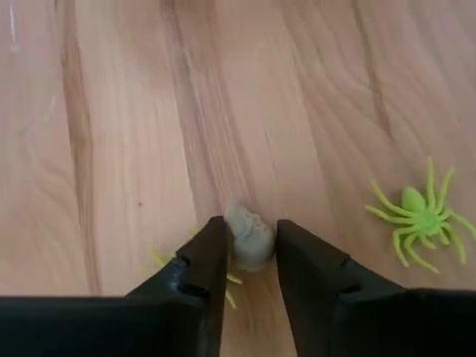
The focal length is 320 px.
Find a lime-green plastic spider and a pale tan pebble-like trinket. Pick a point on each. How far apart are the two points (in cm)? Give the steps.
Lime-green plastic spider: at (423, 212), depth ≈ 9.5 cm
Pale tan pebble-like trinket: at (253, 234), depth ≈ 9.9 cm
Difference in the image plane ≈ 5.1 cm
Depth difference = 9.9 - 9.5 = 0.4 cm
Straight-line distance = √(difference in the image plane² + depth difference²) = √(5.1² + 0.4²) = 5.1 cm
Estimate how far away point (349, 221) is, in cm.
10.3
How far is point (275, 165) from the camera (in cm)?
10.9
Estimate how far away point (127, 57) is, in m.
0.13
